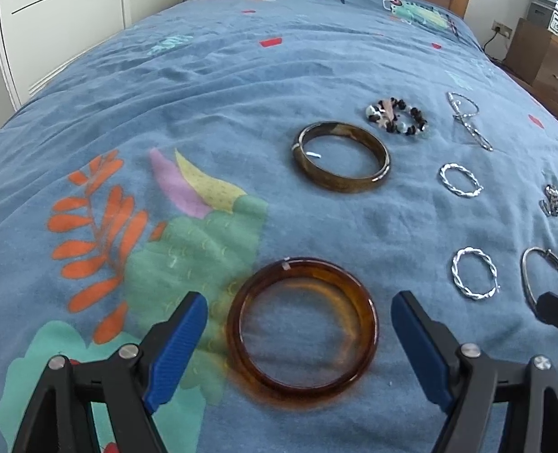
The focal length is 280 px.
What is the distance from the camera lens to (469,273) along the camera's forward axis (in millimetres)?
150

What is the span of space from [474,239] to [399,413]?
0.13 meters

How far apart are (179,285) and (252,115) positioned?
0.520ft

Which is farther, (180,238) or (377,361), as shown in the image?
(180,238)

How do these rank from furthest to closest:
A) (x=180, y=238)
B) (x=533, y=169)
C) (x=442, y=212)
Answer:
1. (x=533, y=169)
2. (x=442, y=212)
3. (x=180, y=238)

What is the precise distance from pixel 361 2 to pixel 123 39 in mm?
1024

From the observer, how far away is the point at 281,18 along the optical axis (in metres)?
0.51

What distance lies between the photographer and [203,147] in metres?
0.20

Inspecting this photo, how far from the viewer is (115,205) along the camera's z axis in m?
0.17

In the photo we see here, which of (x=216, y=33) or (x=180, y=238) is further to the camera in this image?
(x=216, y=33)

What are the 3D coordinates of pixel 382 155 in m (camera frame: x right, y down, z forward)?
(0.081, -0.056, 0.204)

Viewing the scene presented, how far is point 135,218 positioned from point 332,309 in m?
0.13

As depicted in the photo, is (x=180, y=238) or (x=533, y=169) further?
(x=533, y=169)

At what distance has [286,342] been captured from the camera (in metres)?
0.13

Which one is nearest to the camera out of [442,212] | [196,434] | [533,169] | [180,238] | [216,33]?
[196,434]

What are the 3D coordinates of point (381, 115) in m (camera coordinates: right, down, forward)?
(0.095, -0.104, 0.234)

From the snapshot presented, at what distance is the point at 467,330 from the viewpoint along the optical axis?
127mm

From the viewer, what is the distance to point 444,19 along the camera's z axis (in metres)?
0.87

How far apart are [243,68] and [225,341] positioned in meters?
0.29

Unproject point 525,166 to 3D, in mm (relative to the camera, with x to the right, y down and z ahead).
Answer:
(286, -69, 223)

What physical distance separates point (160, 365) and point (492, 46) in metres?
2.24

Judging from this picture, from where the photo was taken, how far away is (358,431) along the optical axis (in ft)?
0.32

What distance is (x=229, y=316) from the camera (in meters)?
0.13
